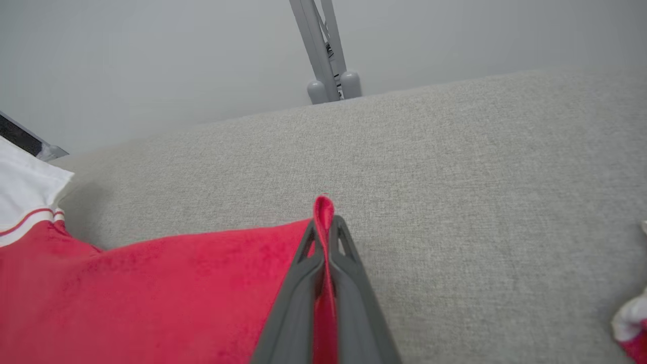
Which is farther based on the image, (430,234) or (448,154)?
(448,154)

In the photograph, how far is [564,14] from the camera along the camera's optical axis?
36.6 centimetres

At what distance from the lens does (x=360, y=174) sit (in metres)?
0.19

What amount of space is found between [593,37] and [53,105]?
1.29 m

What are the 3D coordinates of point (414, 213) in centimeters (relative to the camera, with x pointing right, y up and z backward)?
(5.9, -0.7, -16.0)

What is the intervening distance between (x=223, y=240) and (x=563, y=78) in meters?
0.31

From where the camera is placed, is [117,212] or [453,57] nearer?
[117,212]

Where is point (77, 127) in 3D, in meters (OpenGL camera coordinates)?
(-0.790, 0.241, -0.777)

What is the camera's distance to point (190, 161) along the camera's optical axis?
0.914 feet

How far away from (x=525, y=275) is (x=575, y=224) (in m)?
0.04

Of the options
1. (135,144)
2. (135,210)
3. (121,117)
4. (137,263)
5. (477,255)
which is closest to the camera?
(477,255)

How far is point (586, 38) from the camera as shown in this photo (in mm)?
383

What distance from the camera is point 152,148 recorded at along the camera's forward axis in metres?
0.32

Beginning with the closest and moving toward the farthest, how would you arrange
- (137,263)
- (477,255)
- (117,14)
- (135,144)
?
(477,255) < (137,263) < (135,144) < (117,14)

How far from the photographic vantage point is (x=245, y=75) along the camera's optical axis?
1.803ft

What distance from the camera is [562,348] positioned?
104mm

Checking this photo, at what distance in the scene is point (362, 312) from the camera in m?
0.06

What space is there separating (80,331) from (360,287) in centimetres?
19.0

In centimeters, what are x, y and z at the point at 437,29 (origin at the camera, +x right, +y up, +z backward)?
(19.9, 30.1, -42.5)

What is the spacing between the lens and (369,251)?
152 millimetres

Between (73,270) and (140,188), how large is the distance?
11.8 centimetres

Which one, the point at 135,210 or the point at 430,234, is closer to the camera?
the point at 430,234
